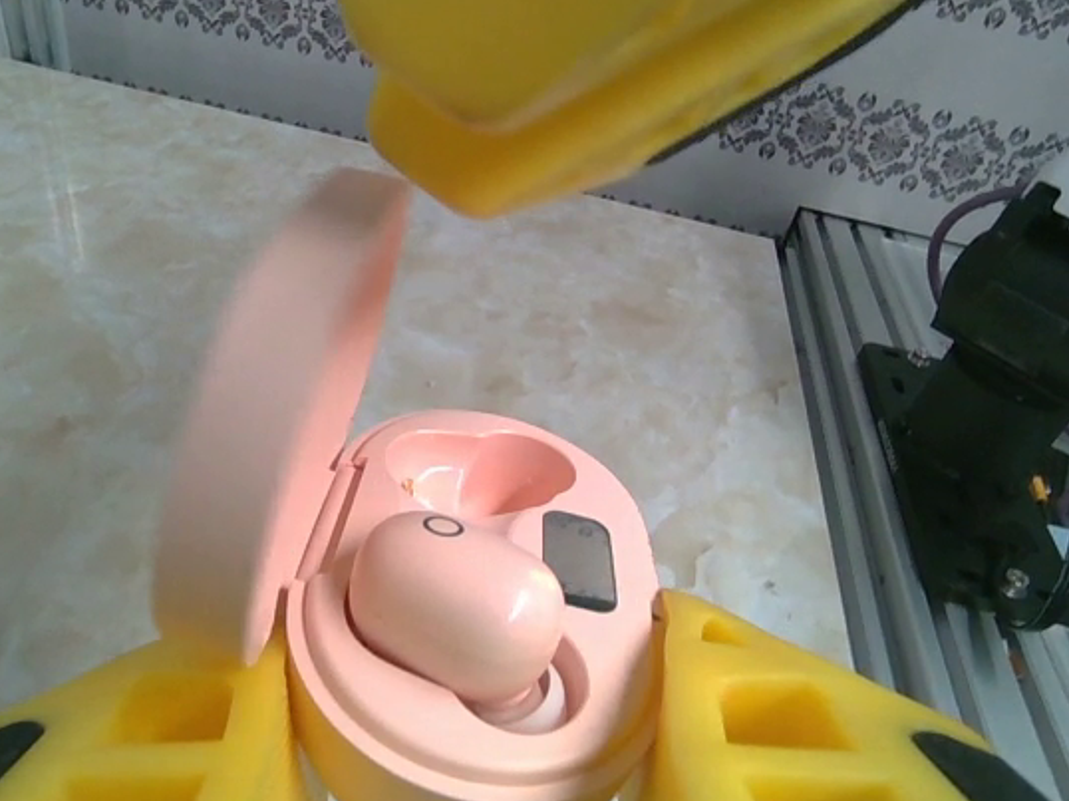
If a sheet slid horizontally across the camera's lens and covered the pale pink earbud at pixel (461,607) before the lid at pixel (289,362), which side did it come in from, left or right?
right
Which way should I push the lid at pixel (289,362) to get it farther from the pale pink earbud at pixel (461,607): left or right, from the camera's view?
left
After spinning the image half a turn, is the pink charging case at pixel (271,511) on the left-hand side?
no
